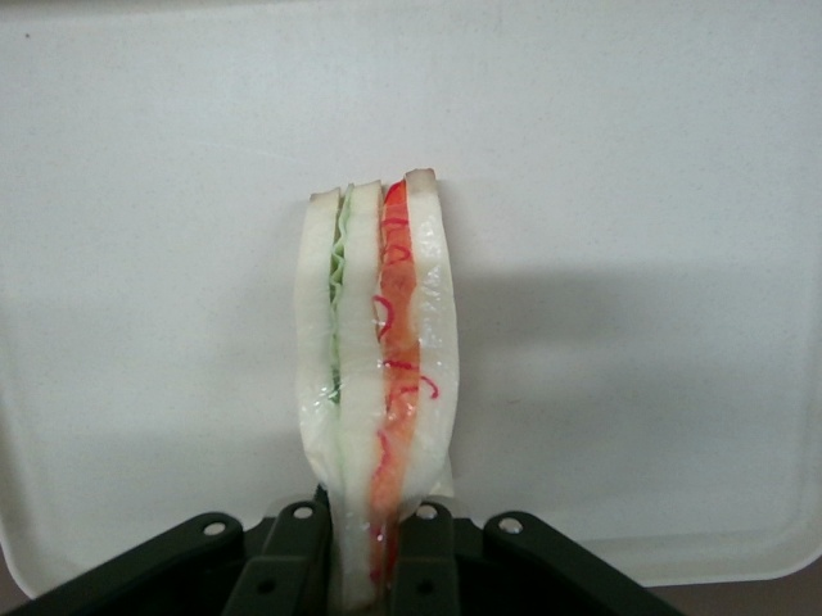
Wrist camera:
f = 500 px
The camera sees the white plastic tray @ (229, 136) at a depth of 19.4 cm.
